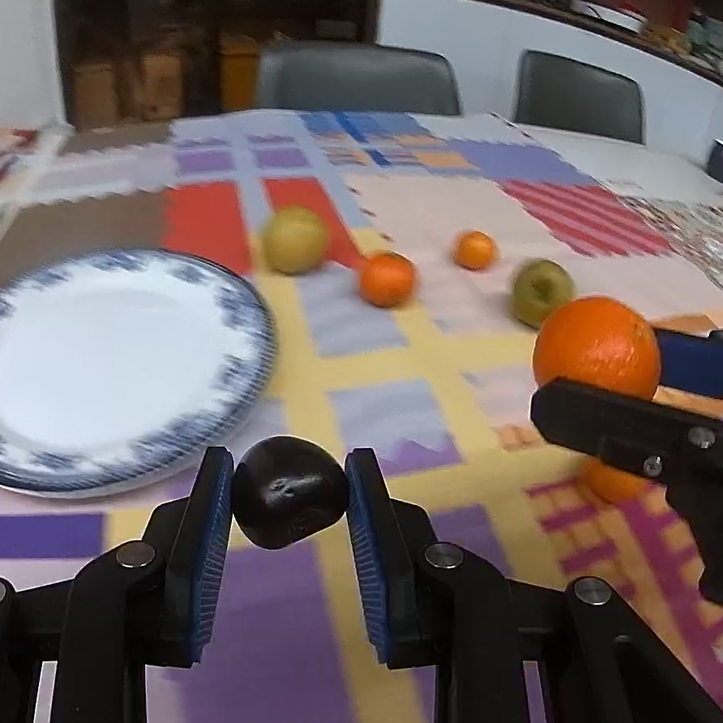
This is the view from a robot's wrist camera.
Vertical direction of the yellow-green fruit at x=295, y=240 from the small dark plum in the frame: up
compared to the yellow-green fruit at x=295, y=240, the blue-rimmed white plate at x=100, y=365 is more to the left in this shot.
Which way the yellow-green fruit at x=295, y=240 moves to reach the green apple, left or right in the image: right.
